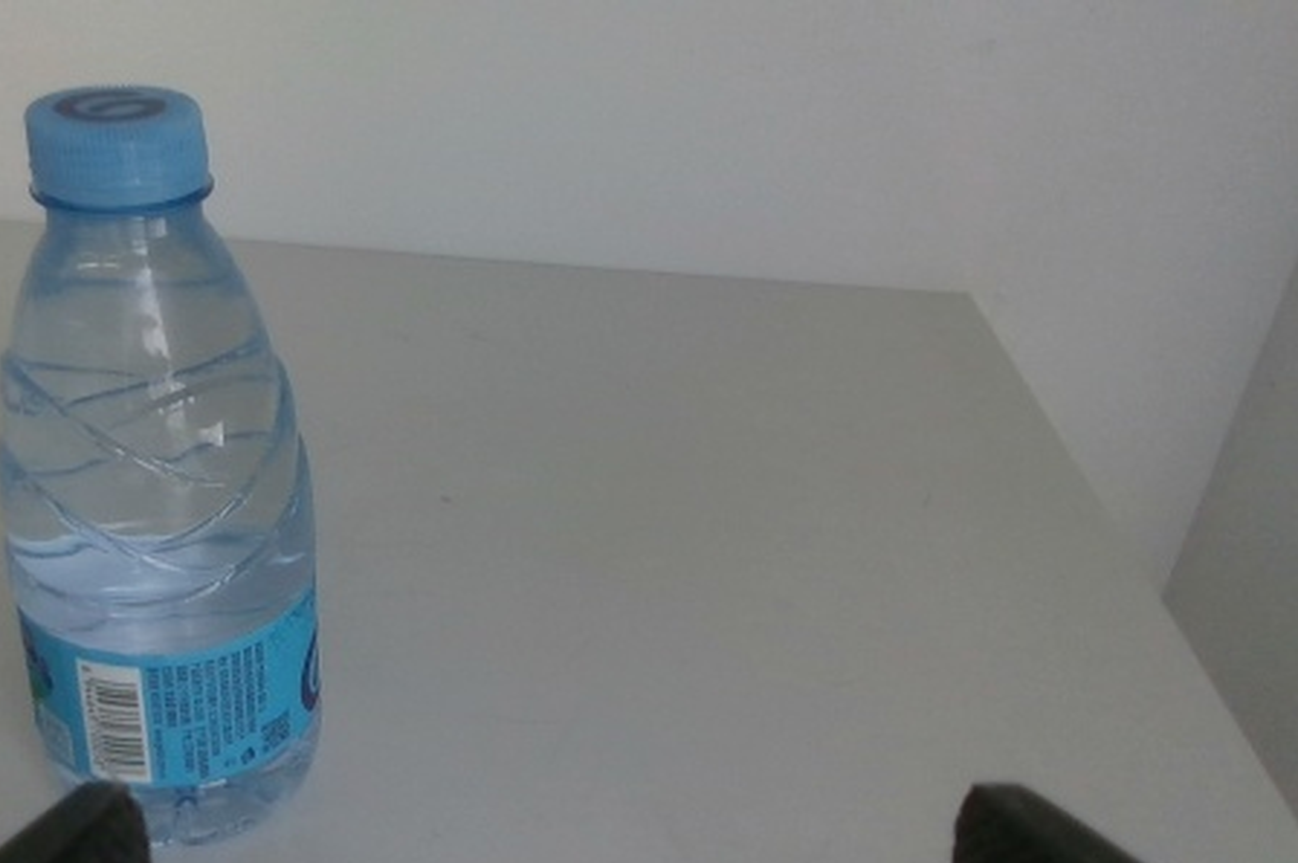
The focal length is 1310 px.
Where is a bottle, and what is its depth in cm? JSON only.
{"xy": [155, 482], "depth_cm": 25.3}
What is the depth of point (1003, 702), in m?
0.36
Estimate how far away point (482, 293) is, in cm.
59.2
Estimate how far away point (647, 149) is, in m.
0.59
